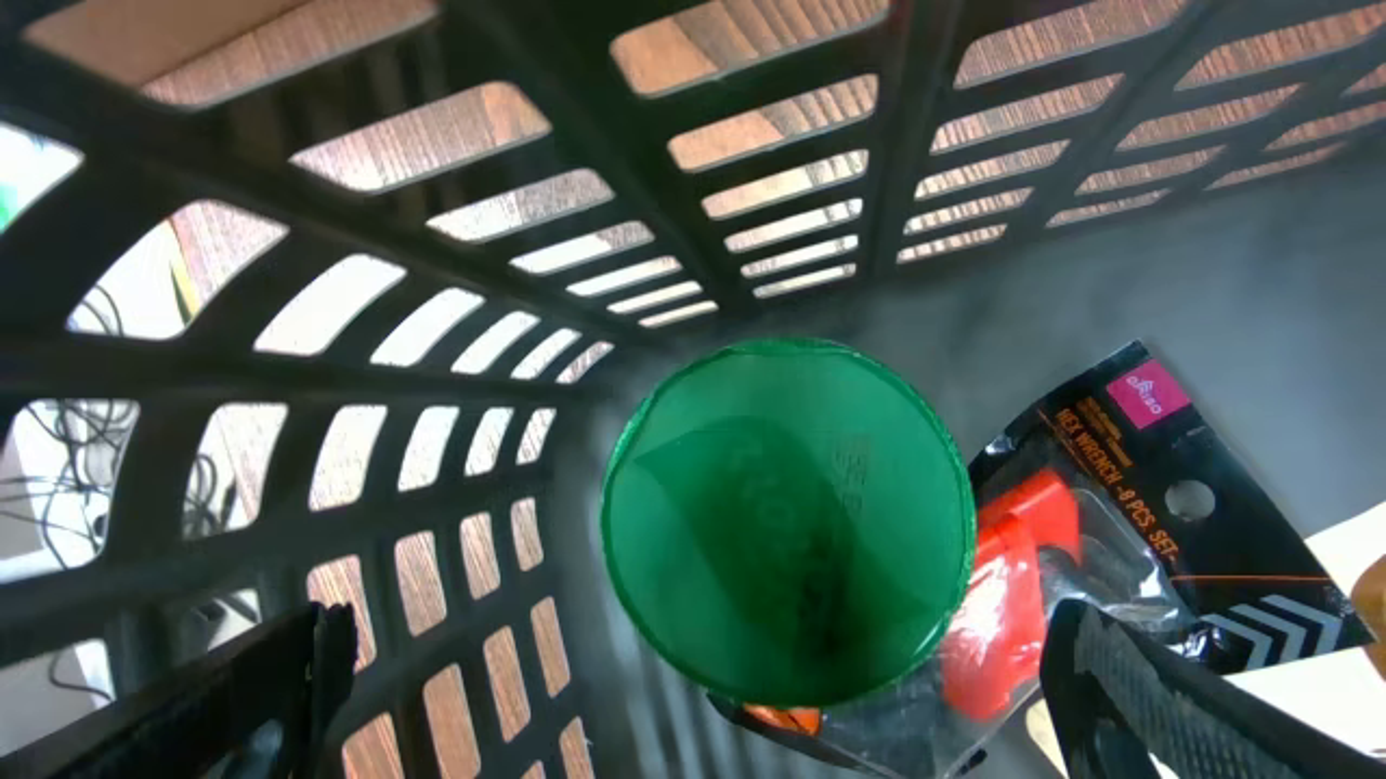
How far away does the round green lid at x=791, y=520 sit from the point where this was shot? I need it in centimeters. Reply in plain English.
Depth: 12.8 centimeters.
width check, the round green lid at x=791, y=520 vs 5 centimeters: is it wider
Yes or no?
yes
